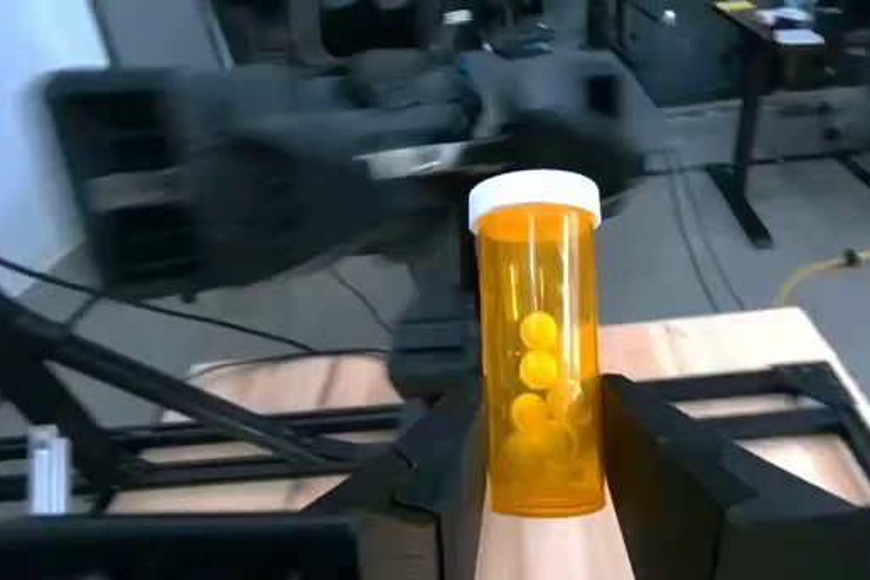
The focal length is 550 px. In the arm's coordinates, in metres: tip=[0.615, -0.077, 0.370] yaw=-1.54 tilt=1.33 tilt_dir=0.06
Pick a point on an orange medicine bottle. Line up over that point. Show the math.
Orange medicine bottle: pixel (537, 361)
Spot straight below the gripper: (551, 396)
Error right in the image ≈ -0.003 m
Error up in the image ≈ -0.004 m
Image right, in the arm's axes = (cos(yaw), sin(yaw)) = (cos(-1.54), sin(-1.54)) = (0.031, -1.000)
Image up, in the arm's axes = (-sin(yaw), cos(yaw)) = (1.000, 0.031)
Move = error right · image right + error up · image up = -0.003 · (0.031, -1.000) + (-0.004) · (1.000, 0.031) = (-0.004, 0.003) m
New position = tip + move = (0.615, -0.077) + (-0.004, 0.003) = (0.611, -0.074) m
Distance to move = √((-0.004)² + 0.003²) = 0.005 m
Lined up already (within 0.02 m)? 0.005 < 0.02, so yes
